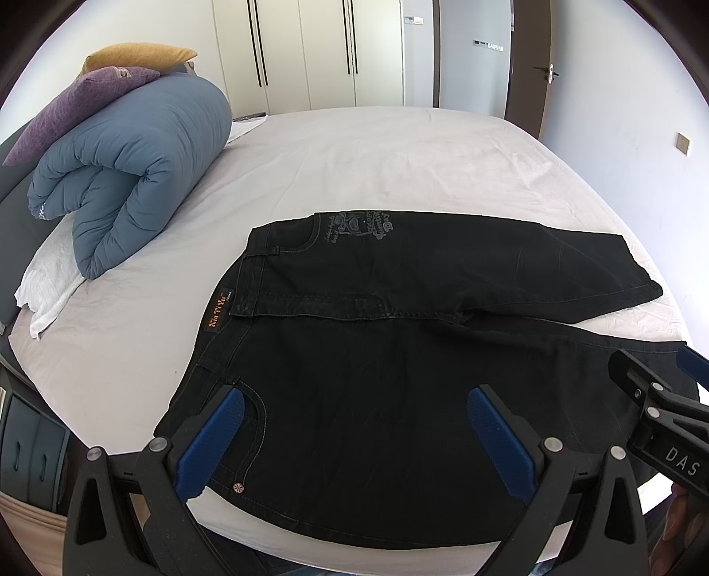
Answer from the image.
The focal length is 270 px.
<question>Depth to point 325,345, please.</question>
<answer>0.25 metres.</answer>
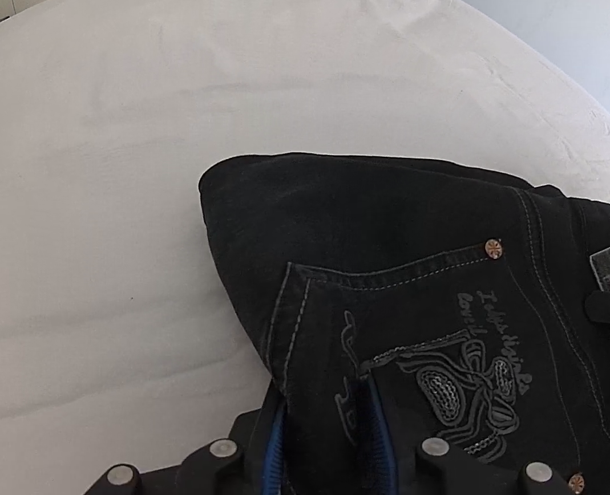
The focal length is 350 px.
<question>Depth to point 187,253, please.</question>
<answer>0.17 metres.</answer>
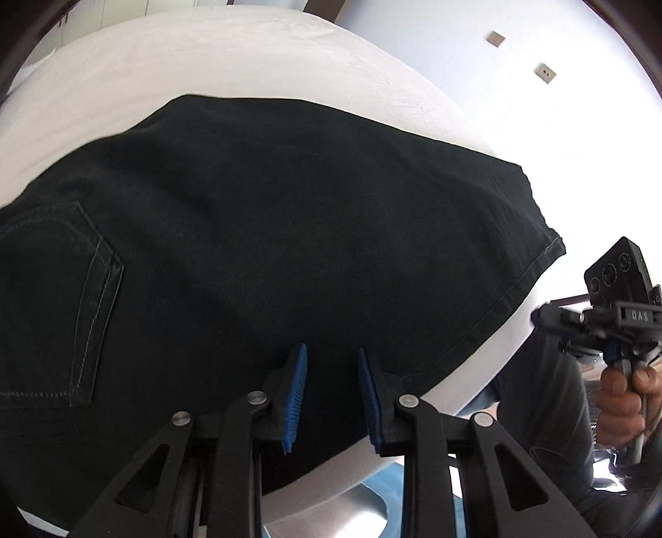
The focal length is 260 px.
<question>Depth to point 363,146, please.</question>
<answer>0.20 metres.</answer>
